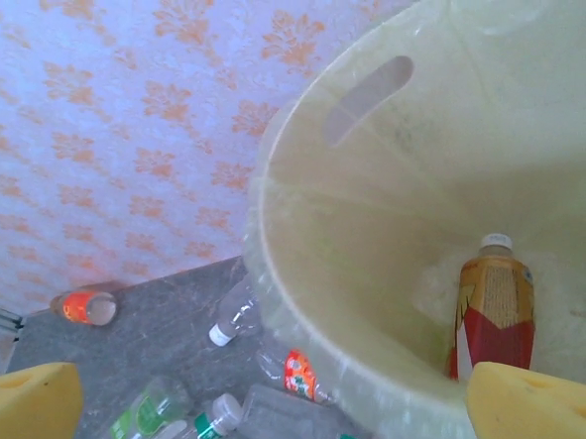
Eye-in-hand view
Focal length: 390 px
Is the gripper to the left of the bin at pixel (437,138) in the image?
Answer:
Yes
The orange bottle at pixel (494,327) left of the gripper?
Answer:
No
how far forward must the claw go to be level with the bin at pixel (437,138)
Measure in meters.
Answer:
Something like 0.265 meters.
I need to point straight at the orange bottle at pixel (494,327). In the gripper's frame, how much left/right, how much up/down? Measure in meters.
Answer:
Move 0.193 meters to the right and 0.147 meters down.
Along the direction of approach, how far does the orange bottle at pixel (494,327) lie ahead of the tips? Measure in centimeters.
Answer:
19.8 centimeters more.
